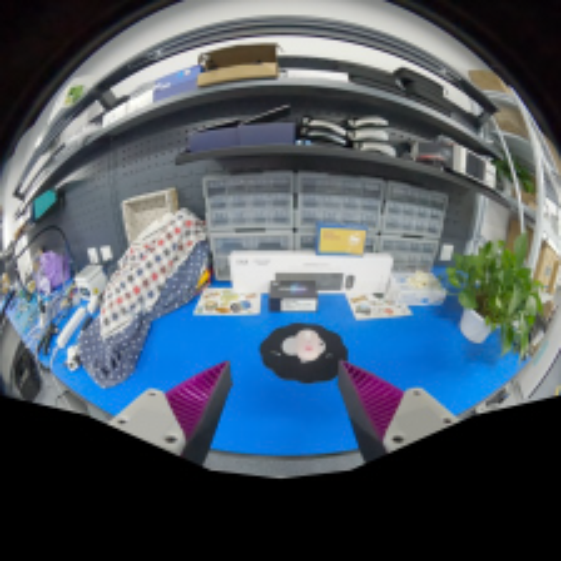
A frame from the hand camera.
Pixel x=131, y=346 is less than 20cm from camera, true?
No.
How far off is pixel x=389, y=181 from whoever took this picture?
About 58.8cm.
what is distance of pixel x=199, y=284 to the camera
About 72.5cm.
Which one is closer up, pixel x=271, y=304 or pixel x=437, y=409?
Pixel x=437, y=409.
In this photo, does pixel x=279, y=314 lie less than 36cm from the point the shot was taken from?
No.
Need depth of pixel x=294, y=196 from the camera.
About 64.9cm.
